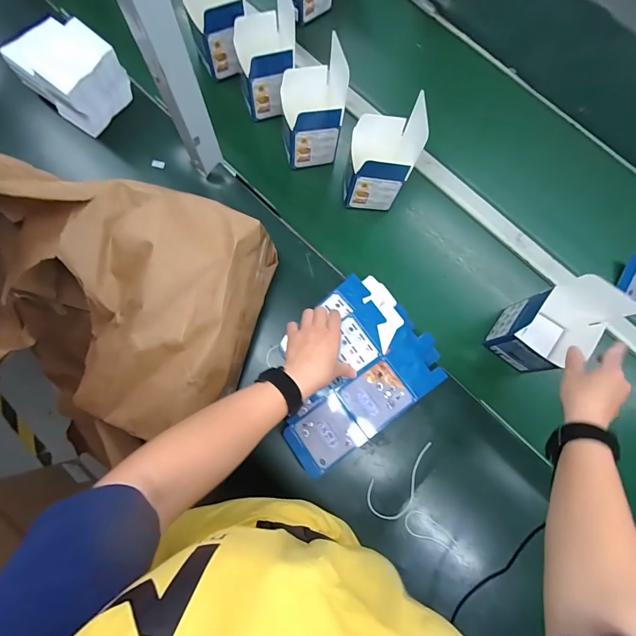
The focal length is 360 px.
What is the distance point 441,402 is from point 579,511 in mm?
236

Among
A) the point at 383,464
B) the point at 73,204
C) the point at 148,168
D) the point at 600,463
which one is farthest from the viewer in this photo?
the point at 148,168

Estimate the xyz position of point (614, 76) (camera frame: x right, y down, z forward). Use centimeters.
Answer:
(56.6, -46.2, 68.0)

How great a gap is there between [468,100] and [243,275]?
57.4 cm

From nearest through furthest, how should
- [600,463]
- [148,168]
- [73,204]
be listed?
[600,463] < [73,204] < [148,168]

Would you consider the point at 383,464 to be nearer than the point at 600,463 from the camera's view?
No

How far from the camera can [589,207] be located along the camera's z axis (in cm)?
64.5

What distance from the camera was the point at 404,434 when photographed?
556 millimetres

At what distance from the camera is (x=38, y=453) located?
1.125 metres

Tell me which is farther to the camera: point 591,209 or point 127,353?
point 591,209

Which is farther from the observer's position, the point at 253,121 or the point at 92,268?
the point at 253,121

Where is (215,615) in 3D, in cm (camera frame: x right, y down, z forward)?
(-5.3, 15.4, 18.4)

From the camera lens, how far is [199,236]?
1.522 feet

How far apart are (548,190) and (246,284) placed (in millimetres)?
594

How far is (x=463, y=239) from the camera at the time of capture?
24.59 inches

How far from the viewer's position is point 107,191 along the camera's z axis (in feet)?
1.499

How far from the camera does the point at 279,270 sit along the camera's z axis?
1.964ft

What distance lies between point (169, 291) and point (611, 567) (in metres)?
0.523

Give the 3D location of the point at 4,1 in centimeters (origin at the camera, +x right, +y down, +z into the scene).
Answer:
(-61.6, -62.1, 69.8)

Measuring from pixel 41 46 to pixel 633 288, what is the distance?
3.420 ft

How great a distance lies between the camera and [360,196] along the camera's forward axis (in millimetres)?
592

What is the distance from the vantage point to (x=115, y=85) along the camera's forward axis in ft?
1.914

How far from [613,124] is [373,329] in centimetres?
61.7
